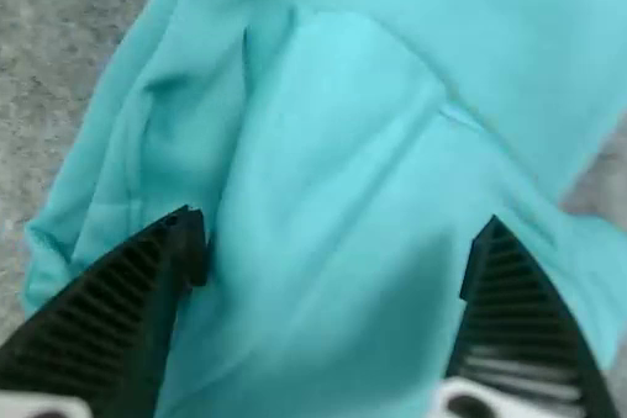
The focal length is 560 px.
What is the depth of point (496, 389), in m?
0.078
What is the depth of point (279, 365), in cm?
14.0
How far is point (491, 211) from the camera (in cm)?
13.9
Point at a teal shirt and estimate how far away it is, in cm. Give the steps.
Pixel: (378, 104)
Opposite edges: (69, 152), (594, 152)
Apparent size = 594 - 69 = 525 px
Physical size: about 13.3 cm
Distance from the camera = focal length * physical size / apparent size = 560 * 13.3 / 525 = 14.2 cm
